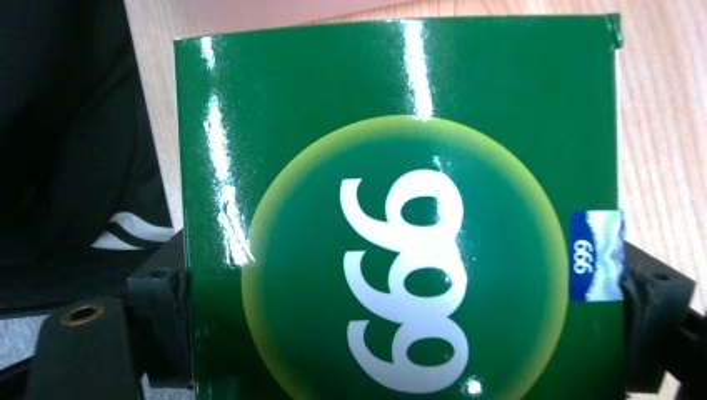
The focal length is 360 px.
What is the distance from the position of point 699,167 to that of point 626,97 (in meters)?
0.041

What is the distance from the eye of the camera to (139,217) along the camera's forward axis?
0.271 meters

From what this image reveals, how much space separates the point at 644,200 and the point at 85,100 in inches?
10.88

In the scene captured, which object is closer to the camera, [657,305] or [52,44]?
[657,305]

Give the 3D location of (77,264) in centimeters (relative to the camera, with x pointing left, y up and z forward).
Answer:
(21.8, -5.1, 28.5)

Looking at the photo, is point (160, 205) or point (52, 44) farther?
point (160, 205)

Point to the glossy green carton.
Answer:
(401, 207)

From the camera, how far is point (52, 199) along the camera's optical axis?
228mm

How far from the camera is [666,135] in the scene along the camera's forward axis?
0.147m

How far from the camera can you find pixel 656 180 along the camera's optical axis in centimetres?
14.7

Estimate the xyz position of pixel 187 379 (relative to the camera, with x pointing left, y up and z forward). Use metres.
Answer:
(0.032, -0.035, 0.070)

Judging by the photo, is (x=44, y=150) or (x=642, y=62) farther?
(x=44, y=150)

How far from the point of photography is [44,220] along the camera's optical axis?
9.35 inches

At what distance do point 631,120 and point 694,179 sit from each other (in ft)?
0.116

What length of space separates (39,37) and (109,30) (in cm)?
3.6

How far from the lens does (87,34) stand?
17.8cm

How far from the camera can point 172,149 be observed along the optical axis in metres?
0.144

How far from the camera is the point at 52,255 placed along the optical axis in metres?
0.272
